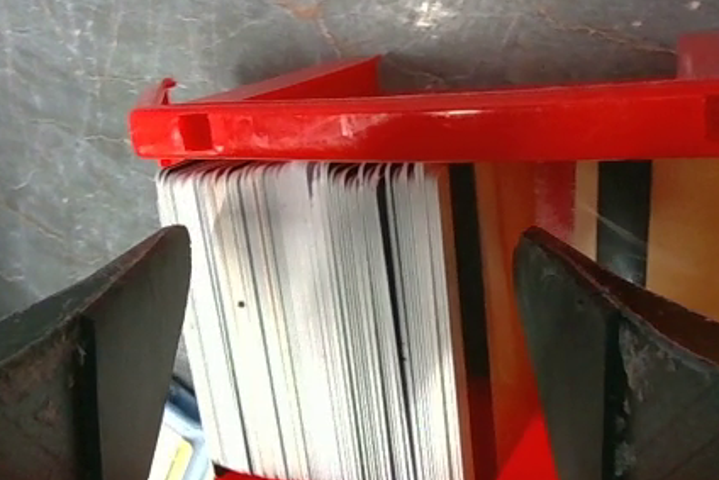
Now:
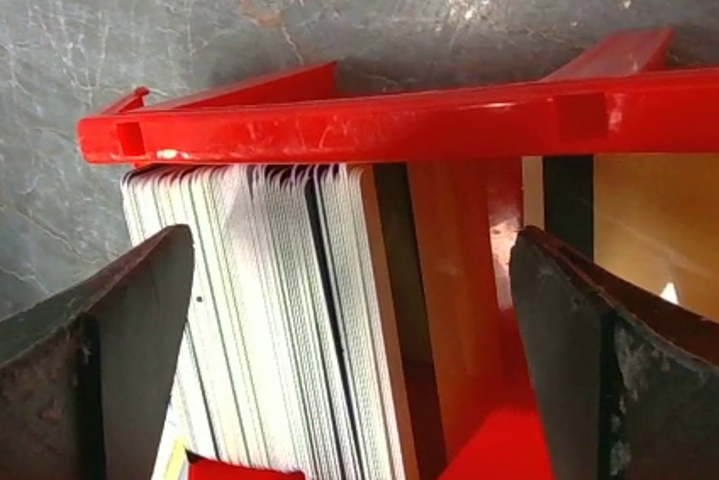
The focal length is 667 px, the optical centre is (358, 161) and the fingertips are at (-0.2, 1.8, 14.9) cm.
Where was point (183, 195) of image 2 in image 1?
[231, 193]
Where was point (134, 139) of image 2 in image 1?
[198, 133]
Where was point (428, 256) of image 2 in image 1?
[489, 262]
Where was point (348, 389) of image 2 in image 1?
[407, 399]
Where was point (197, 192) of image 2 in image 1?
[247, 190]
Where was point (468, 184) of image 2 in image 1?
[521, 186]
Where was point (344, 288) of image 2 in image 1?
[411, 294]
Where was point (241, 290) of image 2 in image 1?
[290, 295]
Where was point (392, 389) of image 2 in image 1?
[457, 399]
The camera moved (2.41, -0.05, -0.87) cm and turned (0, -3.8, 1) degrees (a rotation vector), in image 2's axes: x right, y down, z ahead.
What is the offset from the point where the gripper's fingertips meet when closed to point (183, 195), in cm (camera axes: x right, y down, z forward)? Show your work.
Match in image 1: (231, 193)
Lens distortion: small
Corrected for the turn = (231, 193) rotated by (0, 3.8, -1) degrees = (277, 194)
Shift in x = 277 - 183 = 94 px
Pixels from centre = 277 - 358 = -81 px
Depth = (focal length * move right - pixels from centre * move ahead) / shift = (667 * 2.41 - (-81) * (-0.87)) / 94 = (1607.47 - 70.47) / 94 = 1537 / 94 = 16.4 cm
Right of the camera = (x - centre x) * depth / focal length = (183 - 358) * 16.4 / 667 = -4.3 cm
Down from the camera = (y - centre y) * depth / focal length = (195 - 161) * 16.4 / 667 = 0.8 cm
Offset = (right, down, depth) - fingertips = (-4.3, 0.8, 16.4) - (-0.2, 1.8, 14.9) = (-4.1, -1.0, 1.5) cm
Would the fingertips close on that exact spot? no
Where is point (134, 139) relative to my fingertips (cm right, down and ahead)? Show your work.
Match in image 1: (198, 133)
Lens distortion: small
Corrected for the turn = (198, 133) rotated by (0, 3.8, -1) degrees = (244, 136)
Shift in x = 244 - 134 = 110 px
Pixels from centre = 244 - 358 = -114 px
Depth = (focal length * move right - pixels from centre * move ahead) / shift = (667 * 2.41 - (-114) * (-0.87)) / 110 = (1607.47 - 99.18) / 110 = 1508.29 / 110 = 13.7 cm
Right of the camera = (x - centre x) * depth / focal length = (134 - 358) * 13.7 / 667 = -4.6 cm
Down from the camera = (y - centre y) * depth / focal length = (139 - 161) * 13.7 / 667 = -0.5 cm
Offset = (right, down, depth) - fingertips = (-4.6, -0.5, 13.7) - (-0.2, 1.8, 14.9) = (-4.4, -2.3, -1.2) cm
Would the fingertips close on that exact spot? no
